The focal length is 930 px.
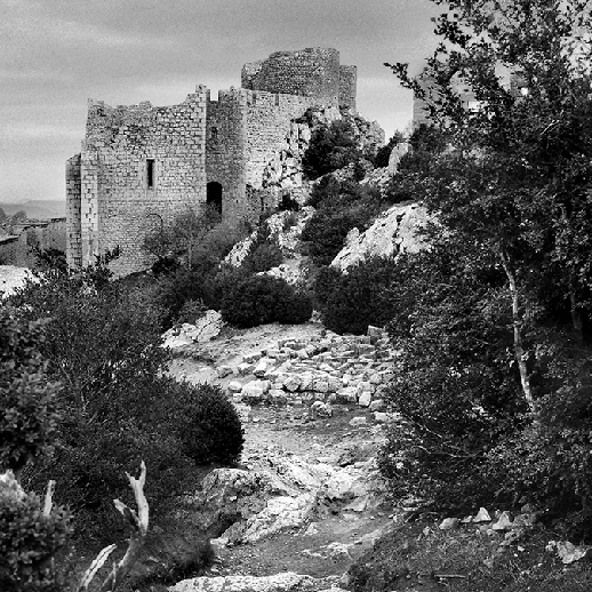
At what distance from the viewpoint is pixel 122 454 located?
43.2 feet

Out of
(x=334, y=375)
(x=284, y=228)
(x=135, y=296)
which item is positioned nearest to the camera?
(x=135, y=296)

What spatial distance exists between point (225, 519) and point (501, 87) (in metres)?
8.14

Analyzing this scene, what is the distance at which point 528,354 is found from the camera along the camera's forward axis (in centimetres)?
1108

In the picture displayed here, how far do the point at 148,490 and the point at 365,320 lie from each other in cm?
1168

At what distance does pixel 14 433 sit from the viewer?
25.4 feet

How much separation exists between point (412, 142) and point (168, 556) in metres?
24.3

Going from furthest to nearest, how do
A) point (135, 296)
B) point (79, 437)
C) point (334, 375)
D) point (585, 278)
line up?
point (334, 375) > point (135, 296) > point (79, 437) > point (585, 278)

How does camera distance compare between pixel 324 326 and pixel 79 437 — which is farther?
pixel 324 326

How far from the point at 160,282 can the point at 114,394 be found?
17.2 metres

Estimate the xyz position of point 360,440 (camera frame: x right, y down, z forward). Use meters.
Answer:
(1.25, 2.80, 18.06)

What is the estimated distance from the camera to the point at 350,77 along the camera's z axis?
4391 cm

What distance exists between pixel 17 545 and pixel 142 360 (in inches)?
326

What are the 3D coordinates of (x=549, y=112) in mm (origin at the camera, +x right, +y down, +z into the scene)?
(2774, -2010, 10295)

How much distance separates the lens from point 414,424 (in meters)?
12.6

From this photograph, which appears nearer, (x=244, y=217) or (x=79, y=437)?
(x=79, y=437)

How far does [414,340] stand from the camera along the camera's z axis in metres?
12.6

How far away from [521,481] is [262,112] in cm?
2973

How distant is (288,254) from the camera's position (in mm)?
31544

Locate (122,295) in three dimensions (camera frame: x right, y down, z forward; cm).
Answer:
(-289, -1, 1558)

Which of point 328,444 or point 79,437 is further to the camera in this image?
point 328,444

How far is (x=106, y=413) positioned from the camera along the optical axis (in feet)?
45.0

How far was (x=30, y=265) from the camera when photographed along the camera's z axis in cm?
3966
